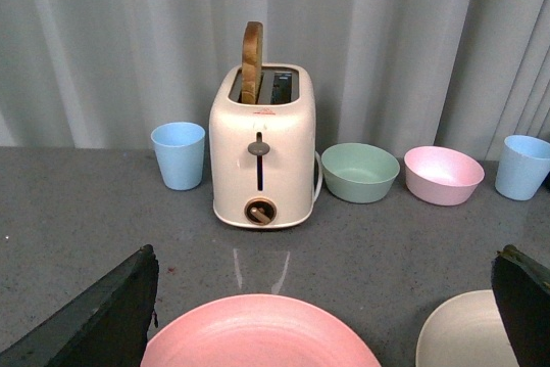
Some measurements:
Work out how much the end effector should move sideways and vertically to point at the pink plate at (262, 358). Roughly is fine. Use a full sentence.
For the TCP to aim directly at the pink plate at (262, 358), the required in-plane correction is 0.03 m left and 0.27 m down.
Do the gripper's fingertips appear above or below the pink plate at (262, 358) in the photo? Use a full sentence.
In the photo, the gripper's fingertips are above the pink plate at (262, 358).
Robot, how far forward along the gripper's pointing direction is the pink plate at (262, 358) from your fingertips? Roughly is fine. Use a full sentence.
Along where the gripper points, the separation between its tips and the pink plate at (262, 358) is 0.17 m.
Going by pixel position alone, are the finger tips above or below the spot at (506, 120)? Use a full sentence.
In the shot, the finger tips are below the spot at (506, 120).
